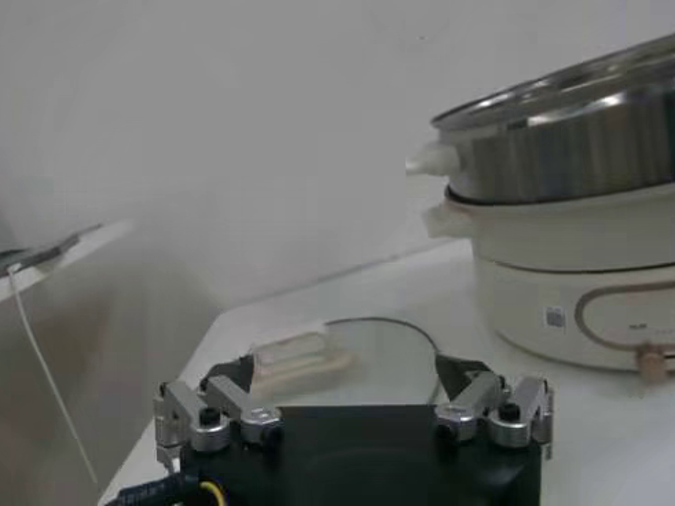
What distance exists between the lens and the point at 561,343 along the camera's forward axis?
0.364 m

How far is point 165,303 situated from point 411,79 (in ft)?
1.885

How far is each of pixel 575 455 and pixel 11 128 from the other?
90.6 cm

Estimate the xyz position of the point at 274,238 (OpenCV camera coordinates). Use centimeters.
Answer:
(-11.1, -2.5, 78.5)

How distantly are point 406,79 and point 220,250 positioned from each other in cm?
41.8

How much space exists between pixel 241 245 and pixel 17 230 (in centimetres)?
41.5

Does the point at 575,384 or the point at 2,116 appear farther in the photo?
the point at 2,116

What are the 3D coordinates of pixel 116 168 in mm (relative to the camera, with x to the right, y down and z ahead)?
(-379, -144, 759)

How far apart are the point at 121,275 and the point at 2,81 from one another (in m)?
0.372

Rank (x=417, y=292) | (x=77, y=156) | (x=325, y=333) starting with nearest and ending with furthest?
1. (x=325, y=333)
2. (x=417, y=292)
3. (x=77, y=156)

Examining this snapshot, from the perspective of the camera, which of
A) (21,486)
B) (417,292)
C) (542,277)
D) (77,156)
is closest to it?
(542,277)

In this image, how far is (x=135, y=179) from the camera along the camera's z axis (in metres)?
0.763

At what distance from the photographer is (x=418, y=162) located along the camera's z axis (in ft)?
1.297

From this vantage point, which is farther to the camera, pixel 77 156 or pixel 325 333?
pixel 77 156

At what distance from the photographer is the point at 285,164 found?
75.1 centimetres

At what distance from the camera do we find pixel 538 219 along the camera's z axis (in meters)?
0.337

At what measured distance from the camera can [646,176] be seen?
0.287m

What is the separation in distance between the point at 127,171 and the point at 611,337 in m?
0.730

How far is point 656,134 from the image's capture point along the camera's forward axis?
277mm

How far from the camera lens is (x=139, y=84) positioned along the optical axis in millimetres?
721

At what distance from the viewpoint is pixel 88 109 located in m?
0.733

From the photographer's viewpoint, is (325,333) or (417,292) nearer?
(325,333)

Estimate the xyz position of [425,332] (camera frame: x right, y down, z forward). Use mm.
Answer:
(98, 88, 511)
